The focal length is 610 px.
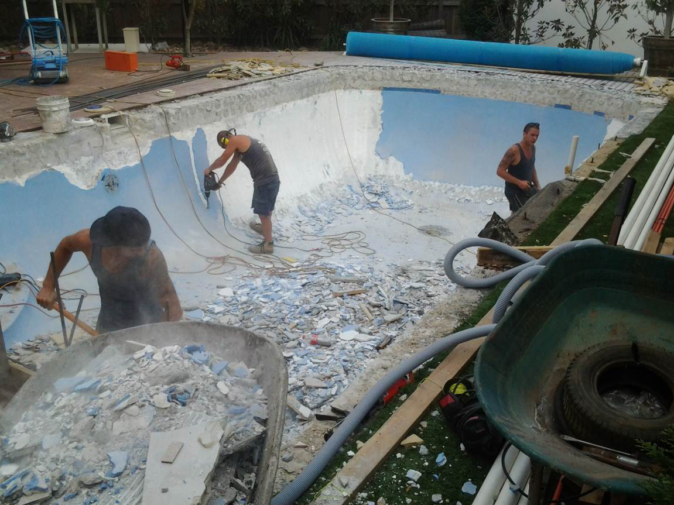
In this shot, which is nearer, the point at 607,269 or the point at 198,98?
the point at 607,269

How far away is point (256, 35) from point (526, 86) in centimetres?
774

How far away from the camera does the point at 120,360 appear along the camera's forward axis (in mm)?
3469

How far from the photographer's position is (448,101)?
13103mm

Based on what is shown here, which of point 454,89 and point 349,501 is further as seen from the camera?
point 454,89

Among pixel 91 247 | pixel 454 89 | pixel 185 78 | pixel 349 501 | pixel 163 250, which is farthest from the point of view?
pixel 454 89

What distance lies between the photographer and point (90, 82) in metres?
10.1

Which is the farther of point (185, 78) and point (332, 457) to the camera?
point (185, 78)

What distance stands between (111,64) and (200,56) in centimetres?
275

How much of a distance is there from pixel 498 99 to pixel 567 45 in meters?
5.13

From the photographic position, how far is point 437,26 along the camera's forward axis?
56.9 feet

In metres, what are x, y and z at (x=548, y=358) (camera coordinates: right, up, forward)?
(1.17, -0.59, 3.34)

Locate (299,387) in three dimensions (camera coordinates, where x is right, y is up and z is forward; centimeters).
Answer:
(-34, -123, 555)

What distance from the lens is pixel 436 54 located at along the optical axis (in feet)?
45.4

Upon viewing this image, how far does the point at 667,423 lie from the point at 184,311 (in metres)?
5.68

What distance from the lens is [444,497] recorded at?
3422 millimetres

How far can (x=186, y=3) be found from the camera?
13.4m

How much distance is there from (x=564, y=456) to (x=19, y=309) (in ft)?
18.9

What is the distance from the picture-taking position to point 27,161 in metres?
6.95

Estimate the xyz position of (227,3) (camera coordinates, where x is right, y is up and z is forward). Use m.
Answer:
(-2.84, 6.45, 15.73)

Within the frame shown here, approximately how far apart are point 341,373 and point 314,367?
29cm

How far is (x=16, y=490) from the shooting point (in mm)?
2773

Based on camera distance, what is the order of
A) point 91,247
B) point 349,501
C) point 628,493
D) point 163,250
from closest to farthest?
point 628,493
point 349,501
point 91,247
point 163,250
